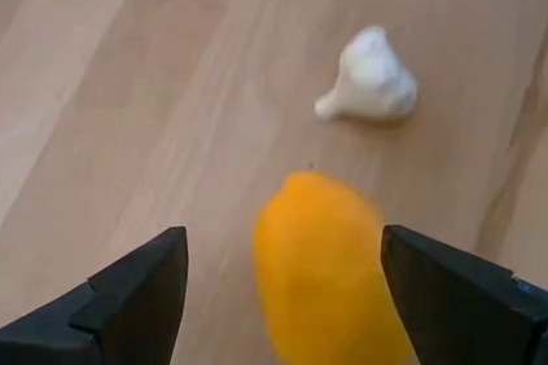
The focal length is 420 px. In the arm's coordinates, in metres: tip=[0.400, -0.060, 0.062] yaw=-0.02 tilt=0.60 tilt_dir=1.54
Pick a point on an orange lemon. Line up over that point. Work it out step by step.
Orange lemon: at (329, 284)
Spot straight below the gripper: (271, 259)
Offset right in the image ≈ 0.019 m
Offset up in the image ≈ -0.008 m
Image right, in the arm's axes = (cos(yaw), sin(yaw)) = (cos(-0.02), sin(-0.02)) = (1.000, -0.020)
Image up, in the arm's axes = (-sin(yaw), cos(yaw)) = (0.020, 1.000)
Move = offset right * image right + offset up * image up = 0.019 * (1.000, -0.020) + (-0.008) * (0.020, 1.000) = (0.019, -0.008) m
New position = tip + move = (0.400, -0.060) + (0.019, -0.008) = (0.419, -0.068) m
Distance to move = sqrt(0.019^2 + (-0.008)^2) = 0.021 m
Lined up already (within 0.02 m)? 0.021 >= 0.02, so no
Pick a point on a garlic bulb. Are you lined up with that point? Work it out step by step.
Garlic bulb: at (369, 77)
Spot straight below the gripper: (271, 259)
Offset right in the image ≈ 0.038 m
Offset up in the image ≈ 0.067 m
Image right, in the arm's axes = (cos(yaw), sin(yaw)) = (cos(-0.02), sin(-0.02)) = (1.000, -0.020)
Image up, in the arm's axes = (-sin(yaw), cos(yaw)) = (0.020, 1.000)
Move = offset right * image right + offset up * image up = 0.038 * (1.000, -0.020) + 0.067 * (0.020, 1.000) = (0.039, 0.066) m
New position = tip + move = (0.400, -0.060) + (0.039, 0.066) = (0.439, 0.006) m
Distance to move = sqrt(0.039^2 + 0.066^2) = 0.077 m
Lined up (within 0.02 m)? 0.077 >= 0.02, so no
